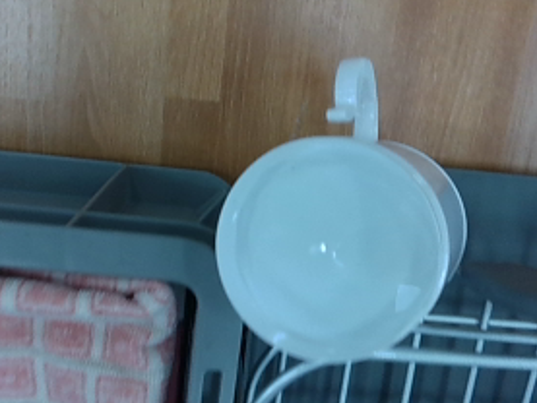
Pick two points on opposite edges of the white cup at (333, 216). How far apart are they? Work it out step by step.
Real size: about 6.3 cm
Opposite edges: (265, 155), (433, 304)
Apparent size = sqrt((433 - 265)^2 + (304 - 155)^2) = 225 px
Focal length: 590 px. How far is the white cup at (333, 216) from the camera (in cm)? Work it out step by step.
Distance from the camera = focal length * real size / apparent size = 590 * 6.3 / 225 = 16.5 cm
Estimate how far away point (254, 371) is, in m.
0.24
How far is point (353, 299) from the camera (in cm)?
17.2
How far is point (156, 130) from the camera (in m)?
0.30
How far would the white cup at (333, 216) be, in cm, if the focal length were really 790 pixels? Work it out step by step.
Distance from the camera = focal length * real size / apparent size = 790 * 6.3 / 225 = 22.1 cm
